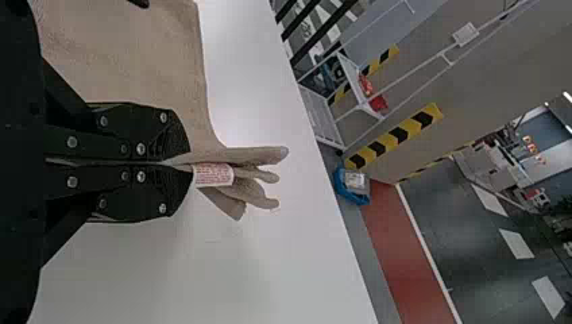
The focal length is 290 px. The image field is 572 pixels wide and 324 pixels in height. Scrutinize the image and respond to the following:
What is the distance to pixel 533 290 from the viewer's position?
469.1cm

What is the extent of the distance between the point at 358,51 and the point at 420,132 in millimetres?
869

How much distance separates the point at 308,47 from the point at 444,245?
2504 millimetres

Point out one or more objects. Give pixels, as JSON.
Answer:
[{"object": "small white label", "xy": [215, 174]}]

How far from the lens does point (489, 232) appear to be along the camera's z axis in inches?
188.23

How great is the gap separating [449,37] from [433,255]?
77.50 inches

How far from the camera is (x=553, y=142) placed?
9704 mm

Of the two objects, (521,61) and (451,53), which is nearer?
(521,61)

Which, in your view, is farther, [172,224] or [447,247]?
[447,247]

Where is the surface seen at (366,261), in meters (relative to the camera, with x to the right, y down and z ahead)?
(0.516, 0.684, 1.990)

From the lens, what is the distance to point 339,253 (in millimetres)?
408

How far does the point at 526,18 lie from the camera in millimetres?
1634

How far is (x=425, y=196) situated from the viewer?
11.668 feet

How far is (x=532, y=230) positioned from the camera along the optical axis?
319.69 inches

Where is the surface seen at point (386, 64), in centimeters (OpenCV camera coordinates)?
(74.5, -75.0, 226.6)

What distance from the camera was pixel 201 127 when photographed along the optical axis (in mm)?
355

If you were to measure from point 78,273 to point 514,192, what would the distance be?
12.394 m

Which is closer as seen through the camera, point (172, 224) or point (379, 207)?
point (172, 224)
